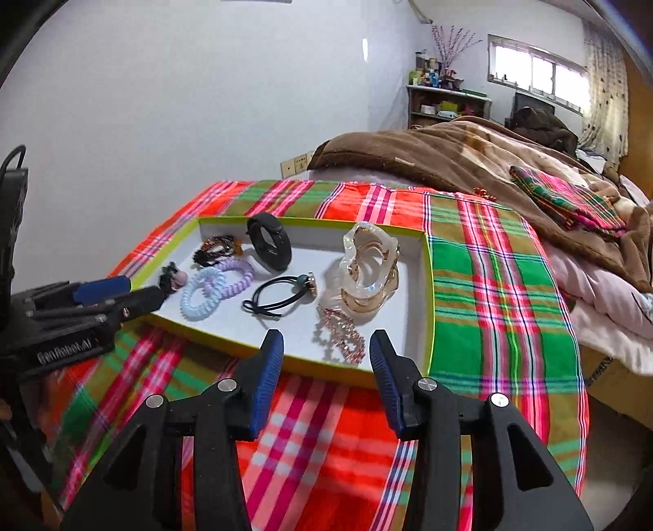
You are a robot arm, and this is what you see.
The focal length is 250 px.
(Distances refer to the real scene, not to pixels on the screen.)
I'd like to know the distance between the spot at pixel (167, 375) and the spot at pixel (258, 458). 107mm
I'd like to know the distance between the spot at pixel (366, 66) and the spot at pixel (527, 249). 1681mm
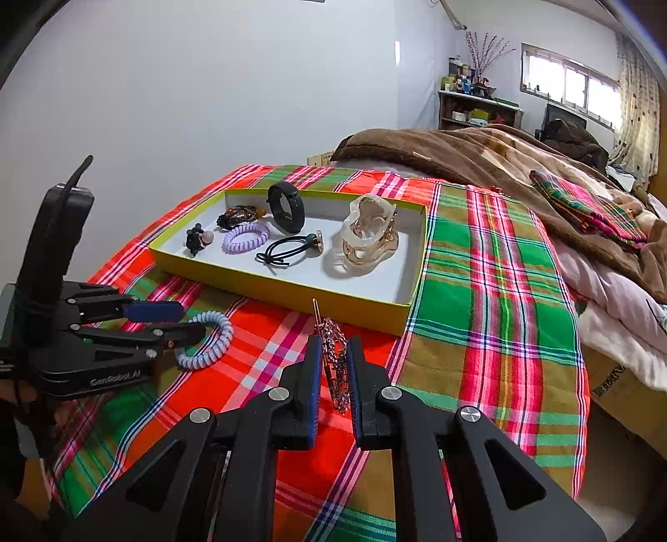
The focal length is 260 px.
I'd like to know the distance between the spot at pixel (229, 332) and the spot at pixel (239, 216). 194mm
I'd like to know the distance between the spot at pixel (366, 218) and the spot at pixel (287, 347). 141mm
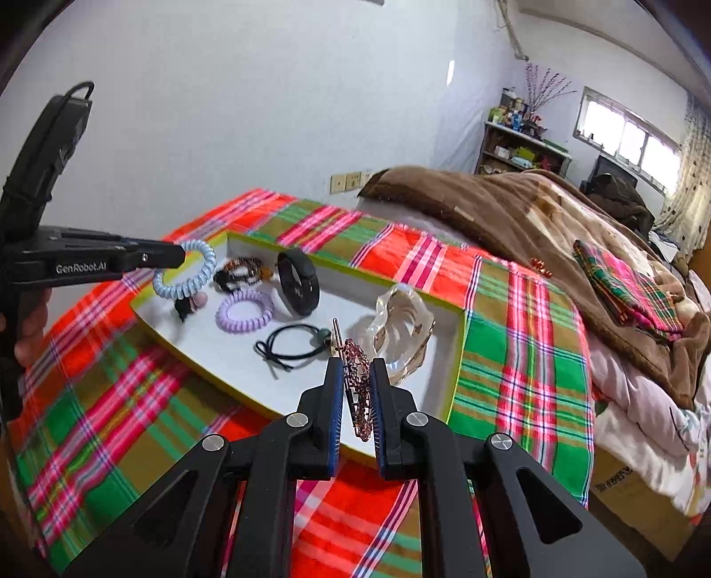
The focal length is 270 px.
I'd like to know the distance between the spot at pixel (508, 488) and the spot at pixel (417, 284). 257mm
I'd like to know the distance between the spot at pixel (538, 147) and the spot at pixel (154, 286). 2488mm
